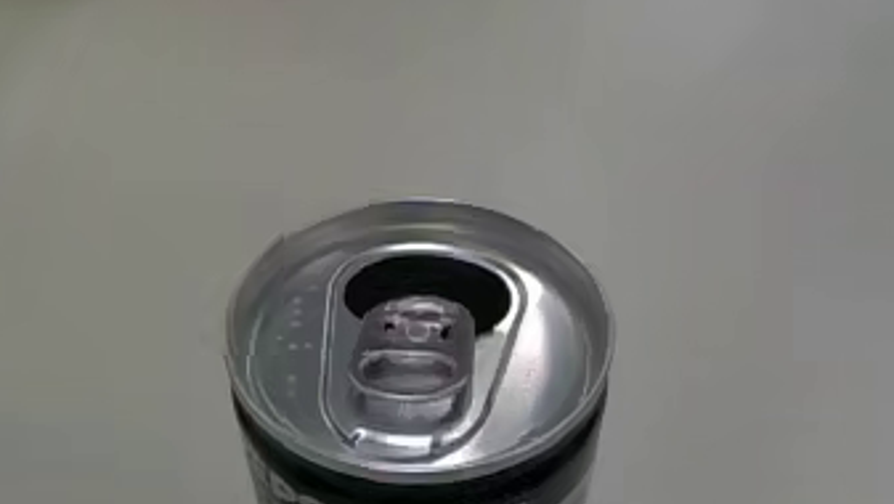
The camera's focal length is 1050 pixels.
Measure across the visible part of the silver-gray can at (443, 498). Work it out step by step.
True size ≈ 4.5 cm
Edges: (258, 498), (584, 498)
Size in the image = 584 − 258 = 326 px
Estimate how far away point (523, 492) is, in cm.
13.0
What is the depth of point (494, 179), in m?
0.330
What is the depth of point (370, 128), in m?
0.349
